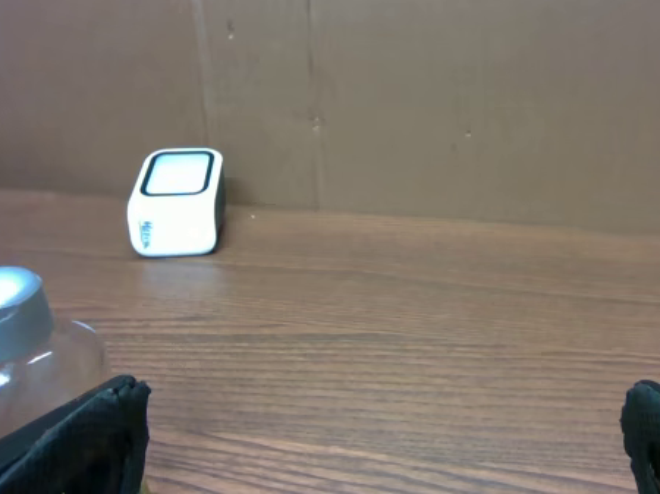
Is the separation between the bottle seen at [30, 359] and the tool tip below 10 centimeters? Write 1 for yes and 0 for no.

0

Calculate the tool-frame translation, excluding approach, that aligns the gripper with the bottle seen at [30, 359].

left: 13.9 centimeters / down: 4.9 centimeters

